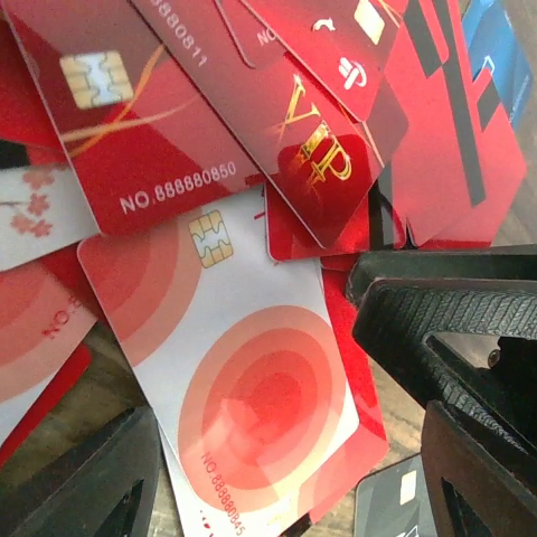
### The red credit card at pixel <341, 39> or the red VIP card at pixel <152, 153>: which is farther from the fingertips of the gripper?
red credit card

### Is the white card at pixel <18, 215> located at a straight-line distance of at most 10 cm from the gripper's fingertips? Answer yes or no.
yes

